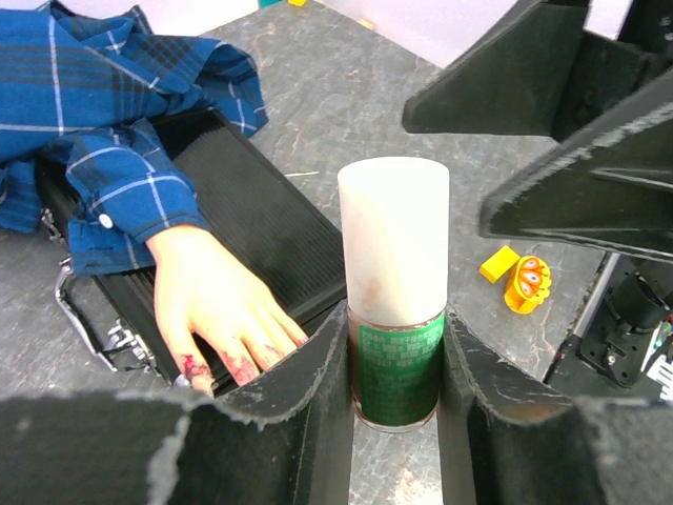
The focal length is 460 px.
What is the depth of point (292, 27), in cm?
78.1
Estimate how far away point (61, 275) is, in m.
0.43
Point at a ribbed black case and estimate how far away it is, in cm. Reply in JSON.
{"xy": [270, 226], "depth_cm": 45.1}
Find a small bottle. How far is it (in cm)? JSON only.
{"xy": [391, 188], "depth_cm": 8.5}
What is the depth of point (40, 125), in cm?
39.1
